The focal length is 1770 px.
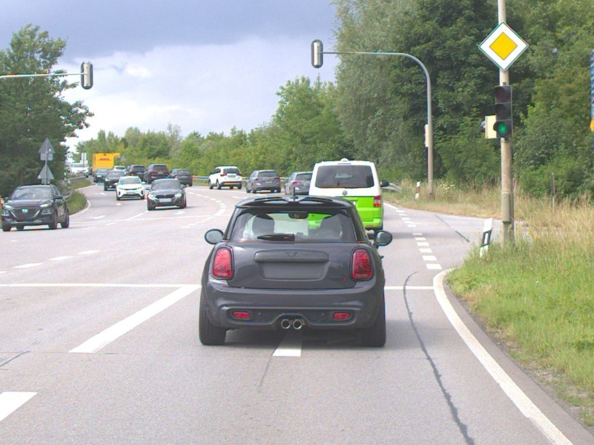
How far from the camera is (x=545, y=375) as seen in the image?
47.1 feet

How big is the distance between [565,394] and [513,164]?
183ft

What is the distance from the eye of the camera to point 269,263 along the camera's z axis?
15413 mm

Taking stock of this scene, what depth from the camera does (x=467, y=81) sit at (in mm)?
79312

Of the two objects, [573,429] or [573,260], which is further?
[573,260]

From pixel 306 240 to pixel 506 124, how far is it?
212 ft

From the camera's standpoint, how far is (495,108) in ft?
259

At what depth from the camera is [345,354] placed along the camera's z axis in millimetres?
15857

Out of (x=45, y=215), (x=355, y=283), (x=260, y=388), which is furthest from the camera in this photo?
(x=45, y=215)

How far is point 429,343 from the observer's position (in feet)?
55.9

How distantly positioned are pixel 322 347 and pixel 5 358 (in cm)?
300

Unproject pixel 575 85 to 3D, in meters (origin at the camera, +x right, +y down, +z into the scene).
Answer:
(11.41, -5.61, 72.63)

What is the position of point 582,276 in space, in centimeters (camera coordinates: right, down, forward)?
(384, 73, 2379)

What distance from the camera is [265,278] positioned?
1555 cm

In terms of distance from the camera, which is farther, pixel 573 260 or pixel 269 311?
pixel 573 260

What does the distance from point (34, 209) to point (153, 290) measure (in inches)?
1396

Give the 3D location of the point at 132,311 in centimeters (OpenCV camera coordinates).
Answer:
(-192, 104, 2064)

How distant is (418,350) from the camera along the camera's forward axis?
1636 cm

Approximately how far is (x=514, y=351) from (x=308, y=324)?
1.99 metres

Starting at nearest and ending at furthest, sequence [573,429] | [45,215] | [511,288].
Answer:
[573,429]
[511,288]
[45,215]

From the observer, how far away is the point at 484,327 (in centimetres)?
1890

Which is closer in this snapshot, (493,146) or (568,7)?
(493,146)

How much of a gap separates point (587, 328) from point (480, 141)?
51268mm
